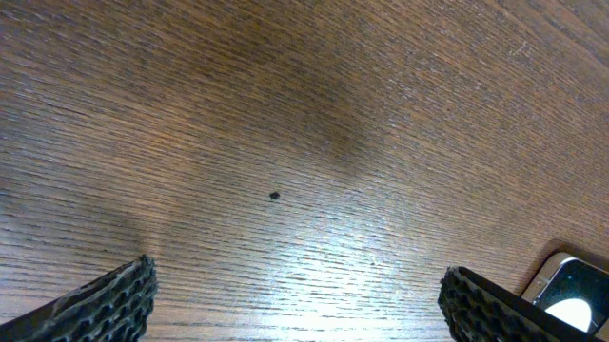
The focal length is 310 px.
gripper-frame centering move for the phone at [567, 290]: 14.5 cm right / 6.0 cm down.
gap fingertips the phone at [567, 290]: 16.5 cm.
